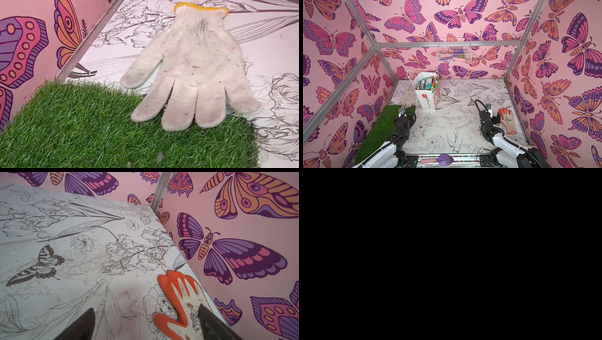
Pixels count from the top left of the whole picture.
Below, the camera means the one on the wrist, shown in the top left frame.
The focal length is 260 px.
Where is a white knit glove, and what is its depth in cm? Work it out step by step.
Location: (194, 73)
Opposite edges: (125, 88), (241, 50)
Apparent size = √((241 - 125)² + (88 - 50)²) = 122 px
Real size ≈ 14.3 cm
Depth = focal length × real size / apparent size = 260 × 14.3 / 122 = 30.5 cm
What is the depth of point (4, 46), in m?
0.340
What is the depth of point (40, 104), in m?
0.315
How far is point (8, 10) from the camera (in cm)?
33.9
